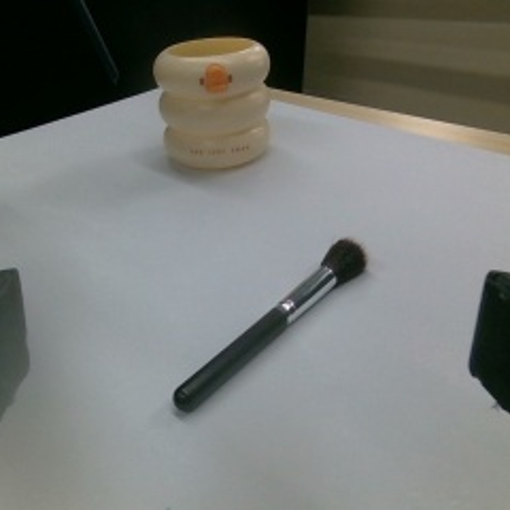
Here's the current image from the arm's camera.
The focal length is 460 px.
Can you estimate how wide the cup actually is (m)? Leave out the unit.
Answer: 0.096
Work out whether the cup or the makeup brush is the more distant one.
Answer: cup
